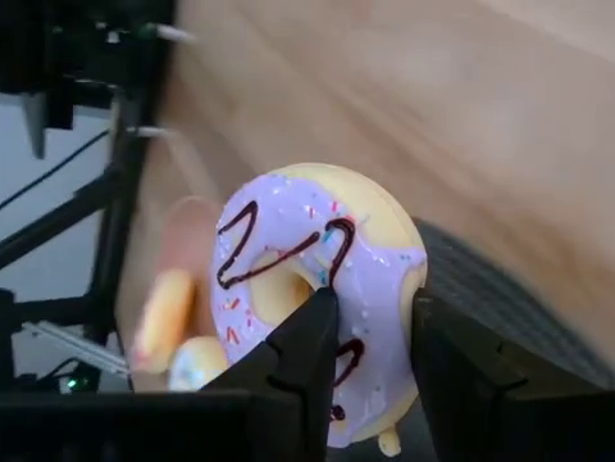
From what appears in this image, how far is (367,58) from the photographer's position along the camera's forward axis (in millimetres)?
205

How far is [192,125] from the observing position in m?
0.385

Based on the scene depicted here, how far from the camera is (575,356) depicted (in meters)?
0.129

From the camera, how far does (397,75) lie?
18.9 centimetres

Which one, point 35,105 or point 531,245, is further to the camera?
point 35,105

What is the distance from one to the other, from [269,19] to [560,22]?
0.195m

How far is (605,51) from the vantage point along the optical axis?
0.122 m

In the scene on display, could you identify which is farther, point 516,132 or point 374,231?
point 516,132

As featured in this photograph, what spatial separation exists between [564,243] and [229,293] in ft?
0.362

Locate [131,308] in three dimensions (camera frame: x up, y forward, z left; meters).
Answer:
(-0.102, 0.559, 0.230)

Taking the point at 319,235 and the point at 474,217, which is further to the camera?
the point at 474,217

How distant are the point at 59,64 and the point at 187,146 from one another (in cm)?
14.3

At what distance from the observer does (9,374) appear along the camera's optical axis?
0.739 meters

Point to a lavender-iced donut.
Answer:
[303,289]

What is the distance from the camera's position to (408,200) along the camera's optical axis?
18.5cm

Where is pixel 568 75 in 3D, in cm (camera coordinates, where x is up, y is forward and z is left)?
(5.1, 13.1, -8.6)

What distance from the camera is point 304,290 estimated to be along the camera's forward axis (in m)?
0.124

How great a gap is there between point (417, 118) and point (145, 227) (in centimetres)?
40.4
